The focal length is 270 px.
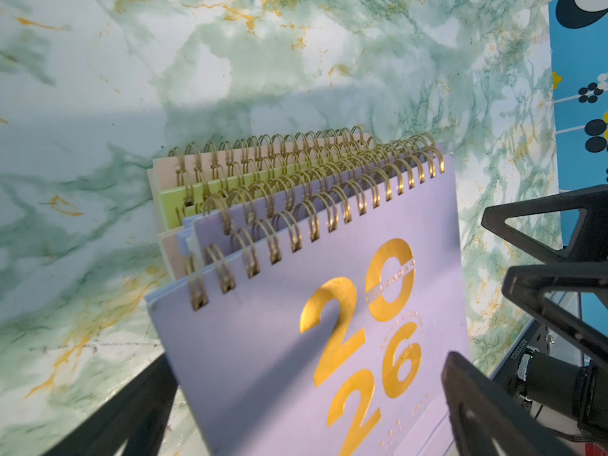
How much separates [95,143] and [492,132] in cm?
40.6

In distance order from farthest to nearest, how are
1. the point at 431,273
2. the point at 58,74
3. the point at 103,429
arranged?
1. the point at 431,273
2. the point at 58,74
3. the point at 103,429

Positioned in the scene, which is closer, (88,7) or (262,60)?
(88,7)

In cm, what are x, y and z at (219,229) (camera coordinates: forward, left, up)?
(9.0, 2.8, 0.0)

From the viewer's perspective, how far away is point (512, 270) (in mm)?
128

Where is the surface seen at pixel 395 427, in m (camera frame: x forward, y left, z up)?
(0.154, -0.050, -0.102)

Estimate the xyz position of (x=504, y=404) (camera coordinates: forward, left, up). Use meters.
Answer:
(0.073, -0.052, -0.043)

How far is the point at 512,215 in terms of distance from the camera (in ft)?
0.656

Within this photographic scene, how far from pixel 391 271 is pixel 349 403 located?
59 mm

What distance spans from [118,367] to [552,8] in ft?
2.611

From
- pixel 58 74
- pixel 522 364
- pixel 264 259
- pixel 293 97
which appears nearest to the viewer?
pixel 264 259

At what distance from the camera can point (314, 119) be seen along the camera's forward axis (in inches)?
7.48

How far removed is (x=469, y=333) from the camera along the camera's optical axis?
1.105 ft

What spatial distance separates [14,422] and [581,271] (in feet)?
0.810

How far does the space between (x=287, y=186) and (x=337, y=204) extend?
2.1 centimetres

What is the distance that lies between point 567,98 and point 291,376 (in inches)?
28.23

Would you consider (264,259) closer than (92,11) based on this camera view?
Yes

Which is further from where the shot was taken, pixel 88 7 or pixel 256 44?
pixel 256 44

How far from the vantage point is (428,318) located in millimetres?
158

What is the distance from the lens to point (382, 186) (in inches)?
4.89

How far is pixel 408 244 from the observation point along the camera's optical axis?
0.139 meters

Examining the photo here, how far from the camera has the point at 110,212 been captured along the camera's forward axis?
13.1 cm

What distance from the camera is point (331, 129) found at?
19.9 centimetres
